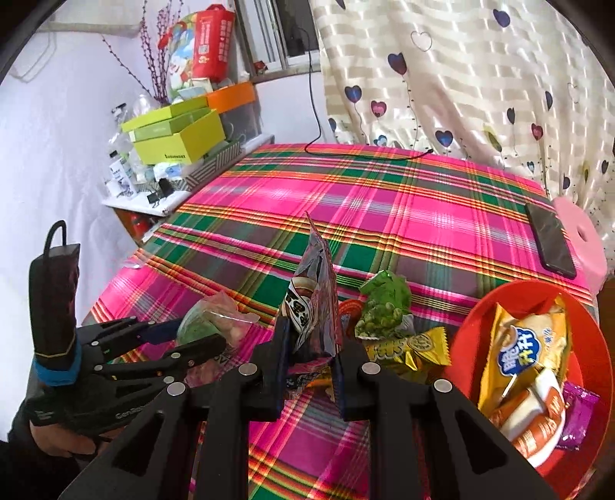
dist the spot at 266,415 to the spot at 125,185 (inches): 33.5
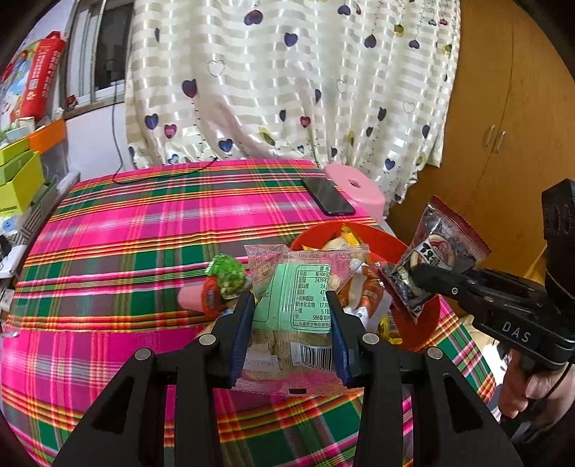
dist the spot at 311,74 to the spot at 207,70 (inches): 13.5
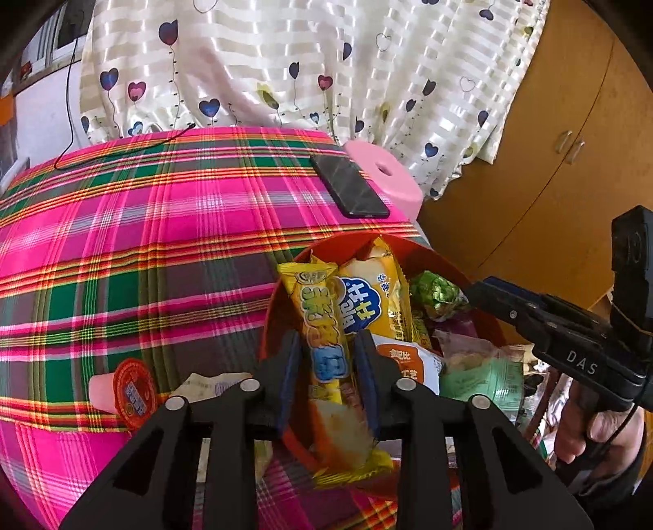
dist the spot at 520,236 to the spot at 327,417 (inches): 35.5
